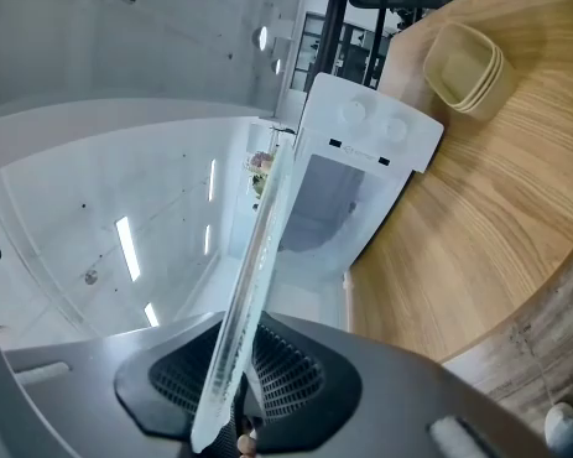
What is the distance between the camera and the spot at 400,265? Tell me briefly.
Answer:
The depth at the spot at 400,265 is 1.1 ft.
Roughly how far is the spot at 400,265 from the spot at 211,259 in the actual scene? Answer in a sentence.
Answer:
The vector from the spot at 400,265 to the spot at 211,259 has a length of 21.7 ft.
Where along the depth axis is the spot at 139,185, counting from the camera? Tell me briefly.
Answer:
The spot at 139,185 is at a depth of 8.6 ft.
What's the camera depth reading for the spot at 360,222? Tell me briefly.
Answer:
The spot at 360,222 sits 1.5 ft from the camera.
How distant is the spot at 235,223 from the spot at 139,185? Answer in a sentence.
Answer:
The spot at 139,185 and the spot at 235,223 are 11.5 ft apart.
